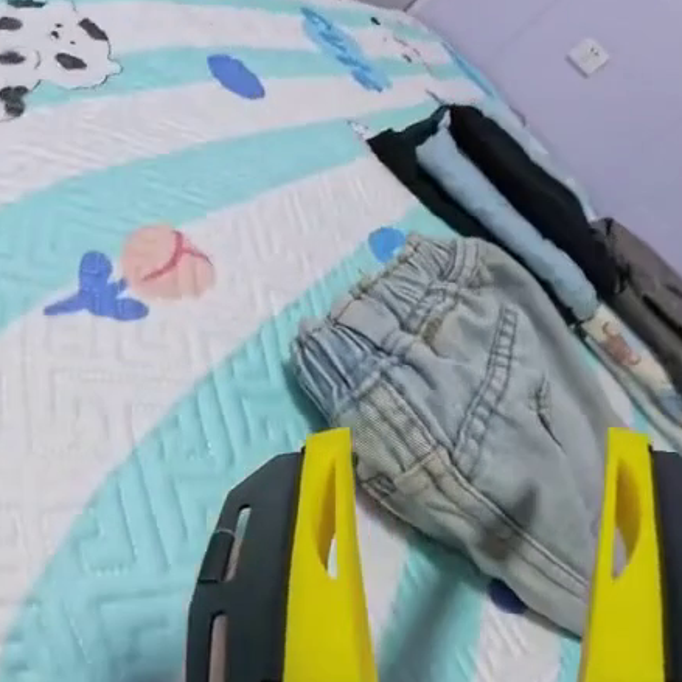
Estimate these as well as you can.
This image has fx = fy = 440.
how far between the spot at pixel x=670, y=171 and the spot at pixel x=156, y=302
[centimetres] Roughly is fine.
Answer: About 189 cm.
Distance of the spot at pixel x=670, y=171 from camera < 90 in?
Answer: Yes.
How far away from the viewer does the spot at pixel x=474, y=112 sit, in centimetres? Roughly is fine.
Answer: 60 cm.
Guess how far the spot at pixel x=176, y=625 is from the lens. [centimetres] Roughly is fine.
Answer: It's roughly 17 cm from the lens.
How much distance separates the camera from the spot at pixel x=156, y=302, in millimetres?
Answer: The depth is 260 mm.
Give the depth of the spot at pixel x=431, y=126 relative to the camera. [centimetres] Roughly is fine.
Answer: 70 cm from the camera.
